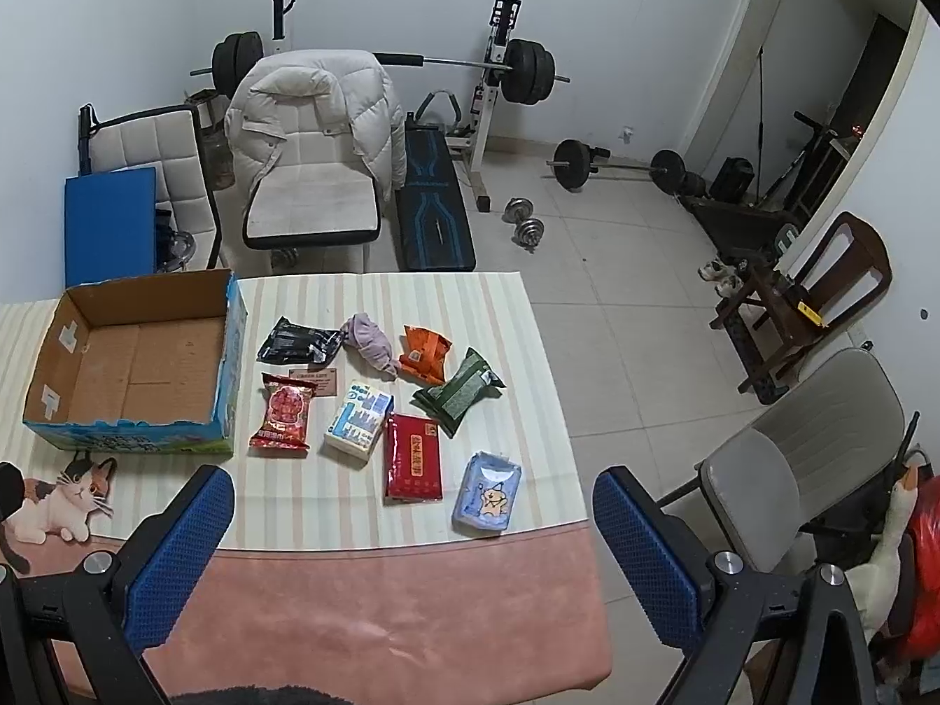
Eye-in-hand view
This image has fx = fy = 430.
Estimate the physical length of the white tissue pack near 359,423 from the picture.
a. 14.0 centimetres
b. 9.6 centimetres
b.
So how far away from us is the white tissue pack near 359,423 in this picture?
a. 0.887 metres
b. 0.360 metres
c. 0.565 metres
c.
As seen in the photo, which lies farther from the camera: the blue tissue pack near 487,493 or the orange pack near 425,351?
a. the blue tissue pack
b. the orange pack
b.
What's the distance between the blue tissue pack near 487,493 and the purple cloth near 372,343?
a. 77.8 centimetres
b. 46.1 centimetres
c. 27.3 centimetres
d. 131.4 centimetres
c.
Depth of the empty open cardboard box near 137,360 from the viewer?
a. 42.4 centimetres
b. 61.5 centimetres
b.
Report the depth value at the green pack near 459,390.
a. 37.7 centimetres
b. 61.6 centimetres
b.
